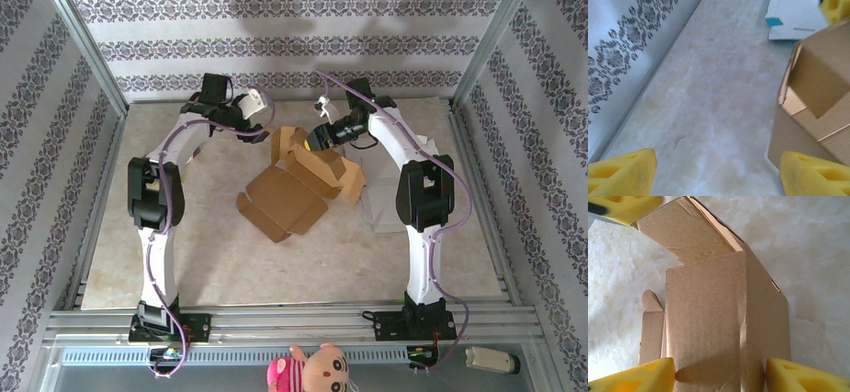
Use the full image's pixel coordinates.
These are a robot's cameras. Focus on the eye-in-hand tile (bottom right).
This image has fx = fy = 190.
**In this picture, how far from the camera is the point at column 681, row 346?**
The camera is 9.1 cm from the point at column 681, row 346.

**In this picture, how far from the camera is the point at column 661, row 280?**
The camera is 34.0 cm from the point at column 661, row 280.

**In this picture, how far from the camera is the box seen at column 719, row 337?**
The camera is 8.2 cm from the box seen at column 719, row 337.

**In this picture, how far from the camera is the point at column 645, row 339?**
The camera is 33.0 cm from the point at column 645, row 339.

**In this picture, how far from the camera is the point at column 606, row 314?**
The camera is 41.3 cm from the point at column 606, row 314.

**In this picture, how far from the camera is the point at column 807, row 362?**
The camera is 19.3 cm from the point at column 807, row 362.

